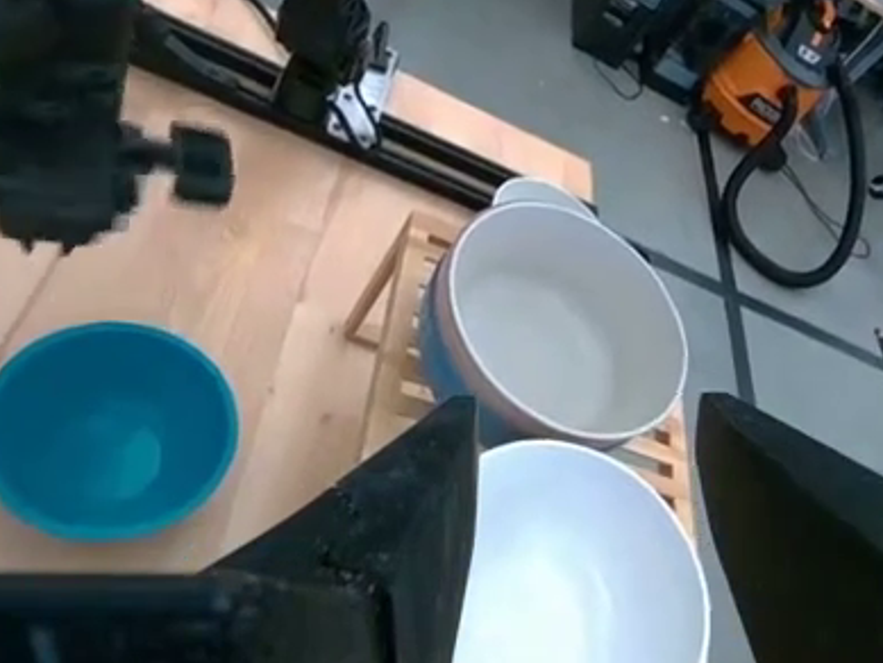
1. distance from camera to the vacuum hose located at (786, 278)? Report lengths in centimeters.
272.6 centimeters, roughly.
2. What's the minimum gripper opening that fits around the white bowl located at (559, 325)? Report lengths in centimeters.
16.8 centimeters, roughly.
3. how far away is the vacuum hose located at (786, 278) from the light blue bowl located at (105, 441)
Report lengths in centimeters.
Somewhere around 256.7 centimeters.
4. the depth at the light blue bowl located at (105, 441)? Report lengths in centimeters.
Approximately 52.9 centimeters.
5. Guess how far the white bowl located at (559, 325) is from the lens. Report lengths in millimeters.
About 528 millimeters.
